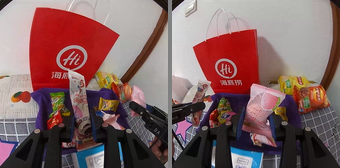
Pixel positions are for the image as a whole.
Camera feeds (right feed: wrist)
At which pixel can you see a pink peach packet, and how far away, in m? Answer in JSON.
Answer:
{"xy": [262, 107], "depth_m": 0.101}

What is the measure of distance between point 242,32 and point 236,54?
71 millimetres

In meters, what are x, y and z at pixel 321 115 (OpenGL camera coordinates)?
(0.286, -0.133, -0.237)

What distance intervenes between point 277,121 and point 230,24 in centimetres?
37.6

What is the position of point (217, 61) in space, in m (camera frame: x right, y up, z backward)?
(-0.131, 0.077, -0.244)

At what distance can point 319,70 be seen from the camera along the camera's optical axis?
1.294ft

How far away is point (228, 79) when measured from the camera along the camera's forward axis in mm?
297

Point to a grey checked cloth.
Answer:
(323, 124)

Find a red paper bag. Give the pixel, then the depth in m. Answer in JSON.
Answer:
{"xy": [230, 62], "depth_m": 0.246}

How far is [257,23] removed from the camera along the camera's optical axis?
0.266m

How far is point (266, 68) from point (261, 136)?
322 millimetres

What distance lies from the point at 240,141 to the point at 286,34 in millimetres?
458

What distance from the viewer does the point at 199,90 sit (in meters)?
0.160

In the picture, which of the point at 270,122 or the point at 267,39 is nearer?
the point at 270,122

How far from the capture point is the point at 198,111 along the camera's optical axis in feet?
0.444

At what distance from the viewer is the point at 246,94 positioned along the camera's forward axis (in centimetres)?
34.5

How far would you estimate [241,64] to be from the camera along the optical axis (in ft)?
0.830

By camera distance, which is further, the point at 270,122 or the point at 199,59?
the point at 199,59

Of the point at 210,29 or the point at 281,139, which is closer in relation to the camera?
the point at 281,139

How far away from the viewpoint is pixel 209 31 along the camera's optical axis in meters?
0.265
